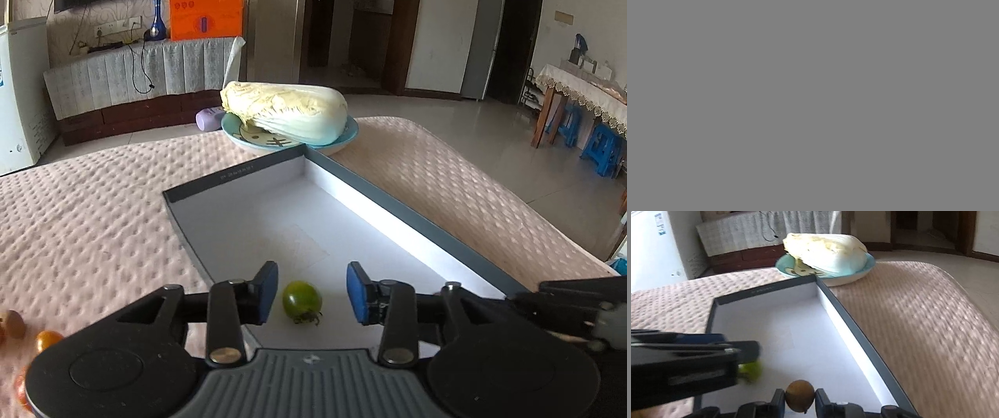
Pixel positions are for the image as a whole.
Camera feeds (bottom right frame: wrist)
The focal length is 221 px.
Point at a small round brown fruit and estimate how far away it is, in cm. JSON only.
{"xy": [799, 399], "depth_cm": 13.2}
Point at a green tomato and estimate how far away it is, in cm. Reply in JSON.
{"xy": [752, 373], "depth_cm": 23.8}
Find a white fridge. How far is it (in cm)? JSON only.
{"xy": [646, 244], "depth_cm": 144.8}
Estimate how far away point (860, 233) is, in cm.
184.4
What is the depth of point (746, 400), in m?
0.220
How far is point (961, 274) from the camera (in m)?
1.501
